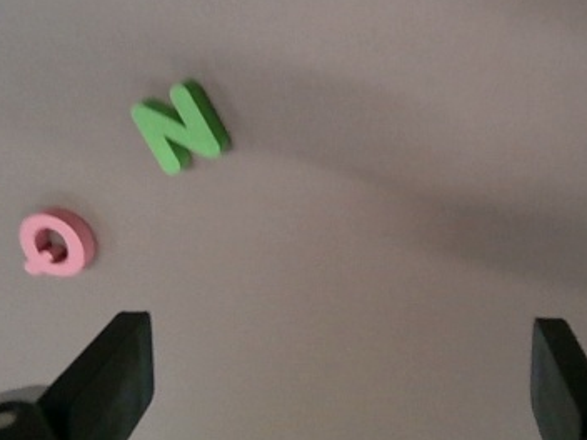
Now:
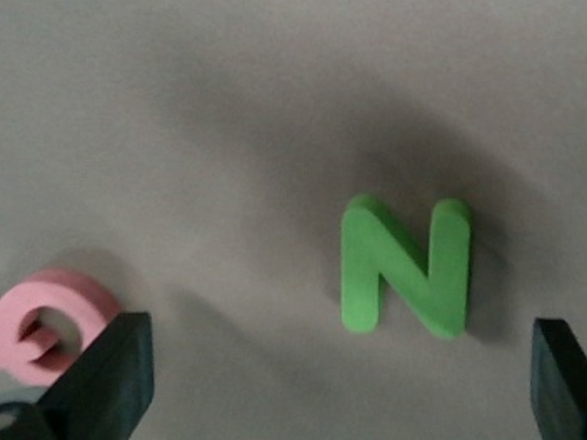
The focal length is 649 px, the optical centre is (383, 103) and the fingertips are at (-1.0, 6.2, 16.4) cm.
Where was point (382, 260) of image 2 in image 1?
[160, 128]
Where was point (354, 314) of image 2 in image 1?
[166, 164]
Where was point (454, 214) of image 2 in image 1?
[177, 85]
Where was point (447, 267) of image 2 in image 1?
[193, 116]
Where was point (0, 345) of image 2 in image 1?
[32, 257]
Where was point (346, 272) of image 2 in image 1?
[149, 143]
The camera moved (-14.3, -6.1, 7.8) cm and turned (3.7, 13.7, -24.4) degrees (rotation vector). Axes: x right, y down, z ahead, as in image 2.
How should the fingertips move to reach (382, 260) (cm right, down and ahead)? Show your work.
Same point in image 1: (160, 128)
Lens distortion: small
With the camera's turn undone = (160, 128) rotated by (-3.7, -13.7, 24.4) degrees = (-26, 33)
Disparity in x = -26 - 382 = -408 px
Pixels from centre = -26 - 383 = -409 px
Depth = (focal length × move right - pixels from centre × move ahead) / disparity = (649 × (-14.3) - (-409) × 7.8) / (-408) = (-9280.7 - (-3190.2)) / (-408) = -6090.5 / (-408) = 14.9 cm
Right of the camera = (x - centre x) × depth / focal length = (382 - 383) × 14.9 / 649 = 0.0 cm
Down from the camera = (y - centre y) × depth / focal length = (260 - 103) × 14.9 / 649 = 3.6 cm
Offset = (right, down, depth) - fingertips = (0.0, 3.6, 14.9) - (-1.0, 6.2, 16.4) = (1.0, -2.6, -1.5) cm
Between the fingers? no
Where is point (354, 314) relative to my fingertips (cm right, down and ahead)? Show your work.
Same point in image 1: (166, 164)
Lens distortion: small
With the camera's turn undone = (166, 164) rotated by (-3.7, -13.7, 24.4) degrees = (-38, 73)
Disparity in x = -38 - 354 = -392 px
Pixels from centre = -38 - 383 = -421 px
Depth = (focal length × move right - pixels from centre × move ahead) / disparity = (649 × (-14.3) - (-421) × 7.8) / (-392) = (-9280.7 - (-3283.8)) / (-392) = -5996.9 / (-392) = 15.3 cm
Right of the camera = (x - centre x) × depth / focal length = (354 - 383) × 15.3 / 649 = -0.7 cm
Down from the camera = (y - centre y) × depth / focal length = (314 - 103) × 15.3 / 649 = 5.0 cm
Offset = (right, down, depth) - fingertips = (-0.7, 5.0, 15.3) - (-1.0, 6.2, 16.4) = (0.3, -1.2, -1.1) cm
Between the fingers? maybe
